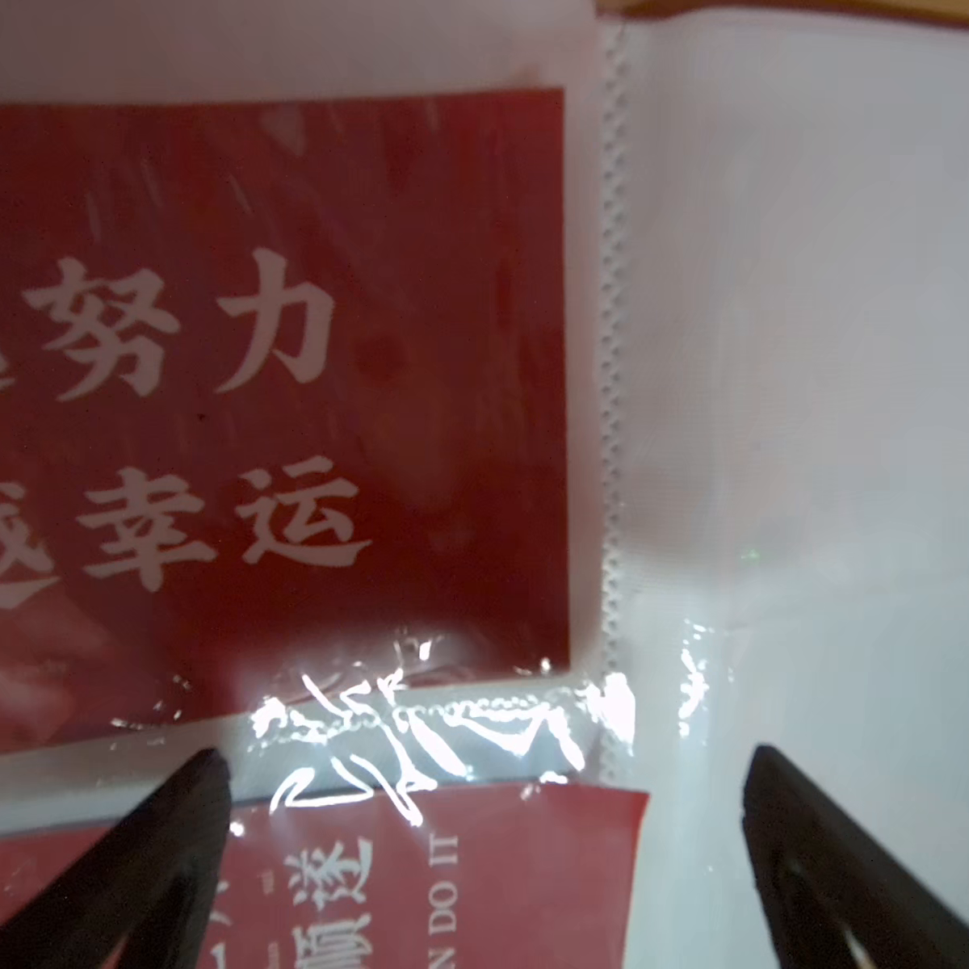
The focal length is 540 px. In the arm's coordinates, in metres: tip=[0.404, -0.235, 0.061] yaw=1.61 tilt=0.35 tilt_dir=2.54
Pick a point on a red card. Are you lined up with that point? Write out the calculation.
Red card: pixel (505, 883)
Where the gripper would land: (448, 677)
Error right in the picture ≈ 0.015 m
Error up in the picture ≈ -0.060 m
Picture right, in the arm's axes = (cos(yaw), sin(yaw)) = (cos(1.61), sin(1.61)) = (-0.039, 0.999)
Picture up, in the arm's axes = (-sin(yaw), cos(yaw)) = (-0.999, -0.039)
Move = error right × picture right + error up × picture up = 0.015 × (-0.039, 0.999) + (-0.060) × (-0.999, -0.039) = (0.059, 0.017) m
Target = tip + move = (0.404, -0.235) + (0.059, 0.017) = (0.463, -0.218) m
Distance to move = √(0.059² + 0.017²) = 0.061 m
Lined up (within 0.02 m)? 0.061 ≥ 0.02, so no
